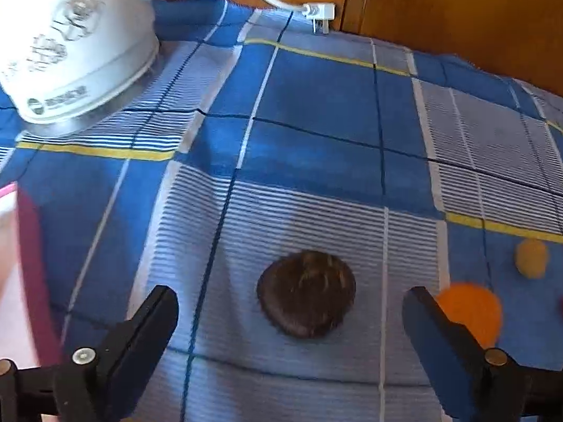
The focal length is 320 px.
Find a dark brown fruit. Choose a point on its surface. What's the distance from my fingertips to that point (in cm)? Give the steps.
Where the fingertips would meet: at (289, 284), depth ≈ 13.1 cm
Dark brown fruit: at (306, 294), depth ≈ 13.9 cm
Forward = object depth − fingertip depth = 13.9 − 13.1 = 0.8 cm
Right of the fingertips ≈ 0.7 cm
Down from the fingertips ≈ 0.7 cm
Distance = √(forward² + right² + down²) = √(0.8² + 0.7² + 0.7²) = 1.3 cm
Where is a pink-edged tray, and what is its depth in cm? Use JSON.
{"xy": [30, 265], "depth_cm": 13.4}
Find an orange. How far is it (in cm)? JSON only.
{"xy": [474, 309], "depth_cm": 13.0}
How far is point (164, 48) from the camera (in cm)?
27.2
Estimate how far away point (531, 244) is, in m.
0.173
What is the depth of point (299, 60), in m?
0.271
